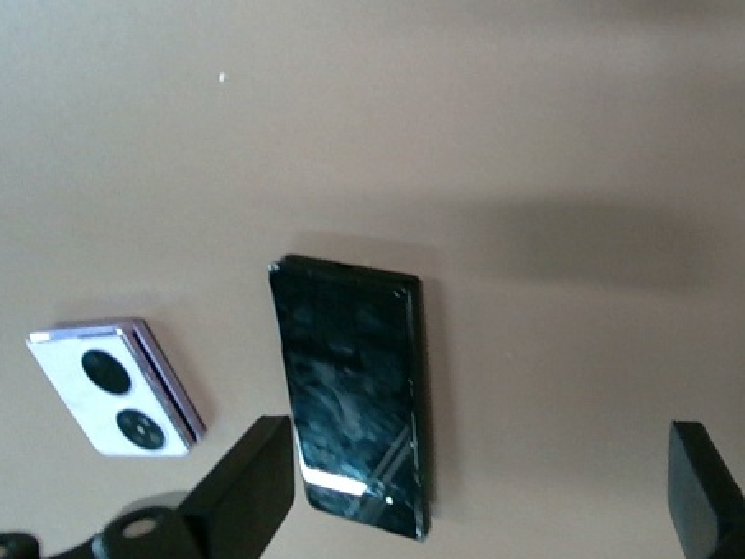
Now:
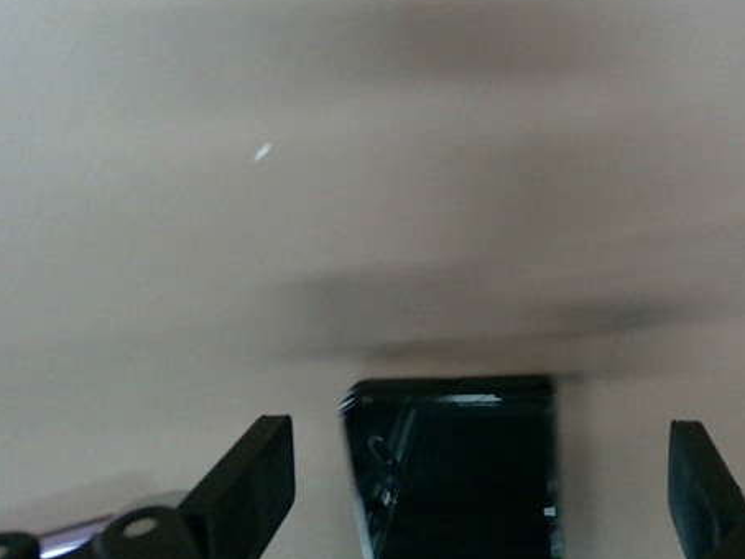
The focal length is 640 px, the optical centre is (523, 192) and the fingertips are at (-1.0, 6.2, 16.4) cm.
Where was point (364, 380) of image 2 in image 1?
[291, 255]
